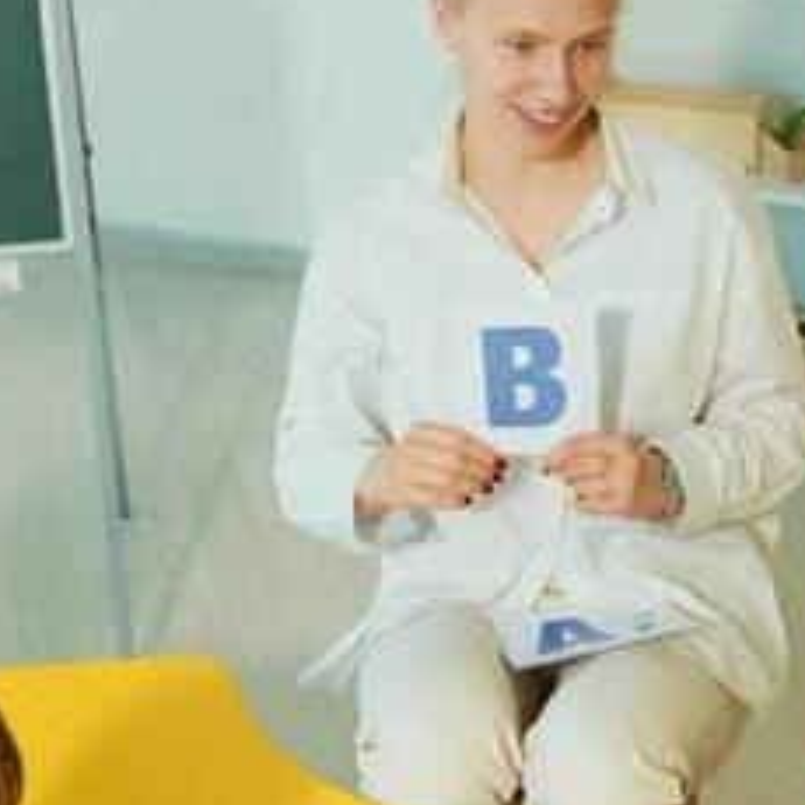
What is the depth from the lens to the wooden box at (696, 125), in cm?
412.9
